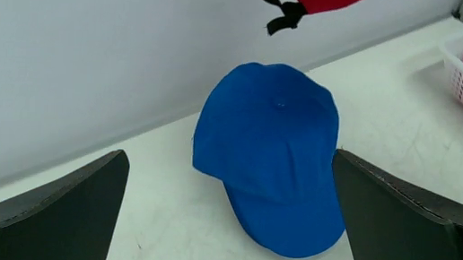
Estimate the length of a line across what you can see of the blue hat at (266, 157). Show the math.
True size ≈ 25.5 cm
Edges: (262, 65), (271, 249)
Apparent size = √((271 − 262)² + (249 − 65)²) = 184 px
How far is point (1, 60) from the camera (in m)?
0.534
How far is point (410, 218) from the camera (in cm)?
8.5
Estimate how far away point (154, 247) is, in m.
0.551
